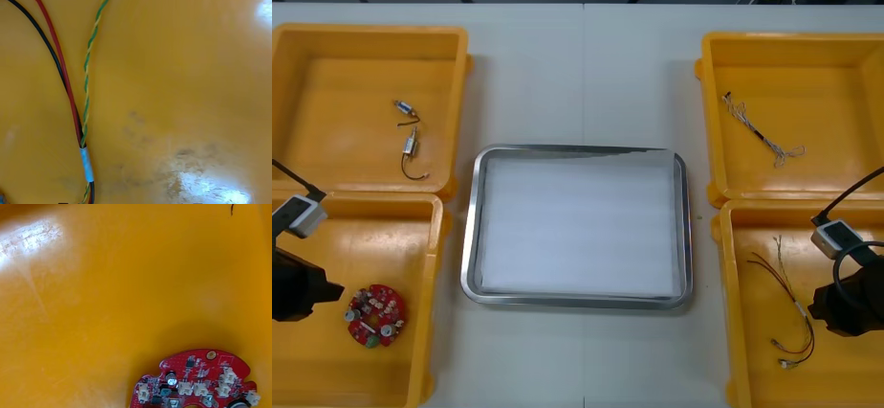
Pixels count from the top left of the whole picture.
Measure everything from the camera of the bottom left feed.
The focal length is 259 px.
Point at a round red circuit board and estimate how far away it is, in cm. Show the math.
Position in the image: (193, 399)
Opposite edges: (130, 399), (259, 399)
Apparent span = 259 − 130 = 129 px
Actual span ≈ 9.1 cm
Depth = focal length × actual span ÷ apparent span = 259 × 9.1 ÷ 129 = 18.3 cm
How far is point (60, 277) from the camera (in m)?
0.152
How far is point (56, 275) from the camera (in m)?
0.151
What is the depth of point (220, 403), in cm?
18.4
